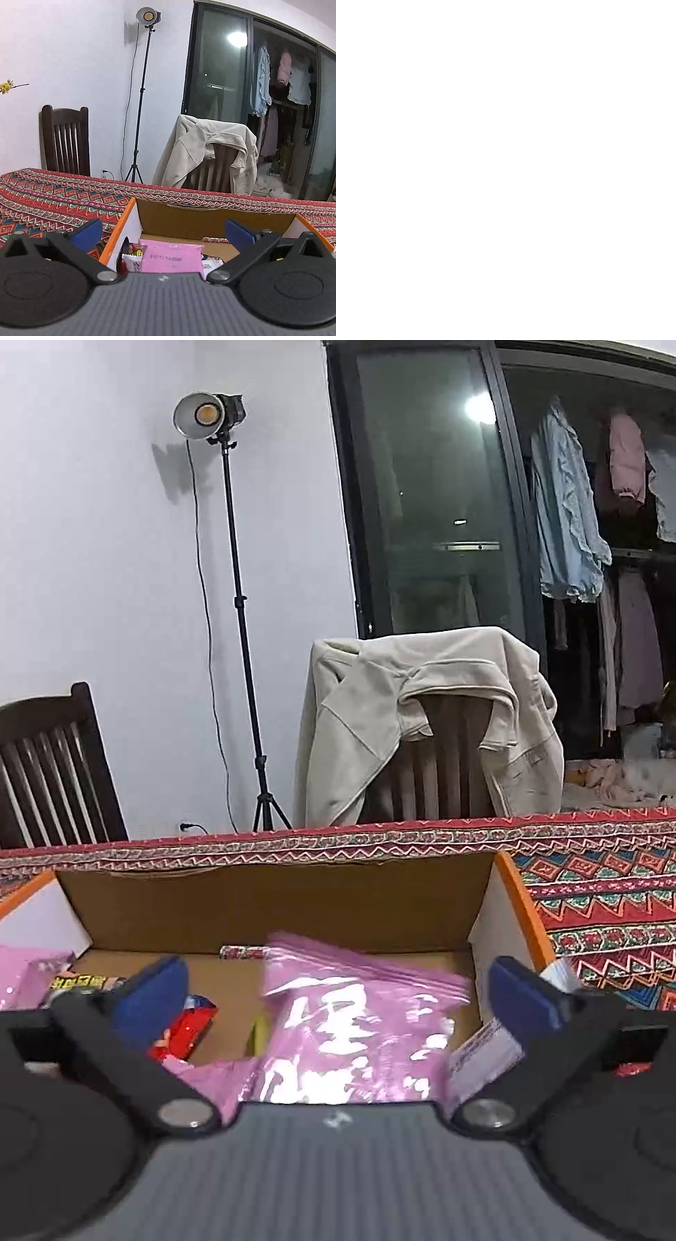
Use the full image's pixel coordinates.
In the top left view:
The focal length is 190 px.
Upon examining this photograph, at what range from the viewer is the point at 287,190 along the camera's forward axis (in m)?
2.79

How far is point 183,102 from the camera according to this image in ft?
5.81

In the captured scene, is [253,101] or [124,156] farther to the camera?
[253,101]

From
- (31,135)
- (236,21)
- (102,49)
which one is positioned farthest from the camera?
(236,21)

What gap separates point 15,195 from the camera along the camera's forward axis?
371 millimetres

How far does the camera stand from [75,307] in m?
0.04

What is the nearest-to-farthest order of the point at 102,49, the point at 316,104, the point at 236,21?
the point at 102,49 → the point at 236,21 → the point at 316,104

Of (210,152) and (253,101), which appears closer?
(210,152)

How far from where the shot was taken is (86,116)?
970 mm

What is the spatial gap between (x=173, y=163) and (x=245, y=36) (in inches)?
68.04

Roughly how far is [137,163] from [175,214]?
1478 millimetres

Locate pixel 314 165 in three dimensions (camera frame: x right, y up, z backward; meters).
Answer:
(1.951, 0.041, -2.020)

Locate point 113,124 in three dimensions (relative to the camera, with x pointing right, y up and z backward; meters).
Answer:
(-0.424, 0.338, -1.448)

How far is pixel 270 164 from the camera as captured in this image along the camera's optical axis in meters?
3.44

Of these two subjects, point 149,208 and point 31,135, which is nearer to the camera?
point 149,208

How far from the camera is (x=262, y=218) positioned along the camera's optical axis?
321 millimetres

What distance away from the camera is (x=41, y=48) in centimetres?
50.8

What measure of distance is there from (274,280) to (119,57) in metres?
1.65

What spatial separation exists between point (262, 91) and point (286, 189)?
167.4 cm

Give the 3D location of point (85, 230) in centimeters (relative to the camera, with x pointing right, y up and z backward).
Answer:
(-5.1, -3.9, -10.8)

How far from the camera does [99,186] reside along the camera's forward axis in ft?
1.69

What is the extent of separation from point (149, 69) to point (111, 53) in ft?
1.53

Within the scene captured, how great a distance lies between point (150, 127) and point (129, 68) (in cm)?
56.7
